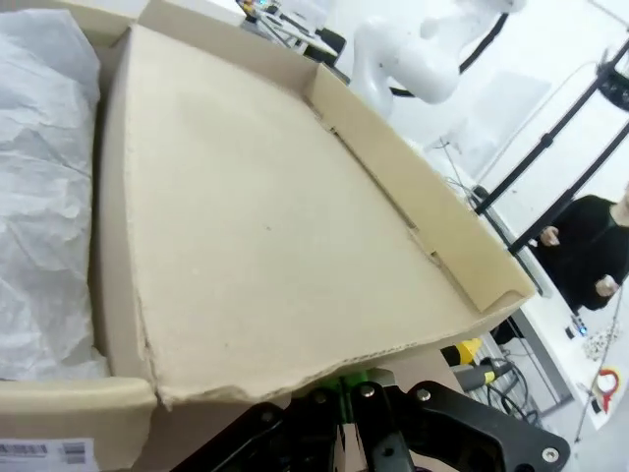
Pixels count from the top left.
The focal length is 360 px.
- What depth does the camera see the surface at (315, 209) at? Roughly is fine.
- The camera is 199mm from the surface at (315, 209).
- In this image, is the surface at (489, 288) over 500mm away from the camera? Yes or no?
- no
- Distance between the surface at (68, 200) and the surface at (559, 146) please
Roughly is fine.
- 2475mm or so.
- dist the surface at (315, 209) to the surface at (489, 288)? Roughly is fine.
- 132mm or so.
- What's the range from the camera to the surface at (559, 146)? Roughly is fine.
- Looks like 1865mm.
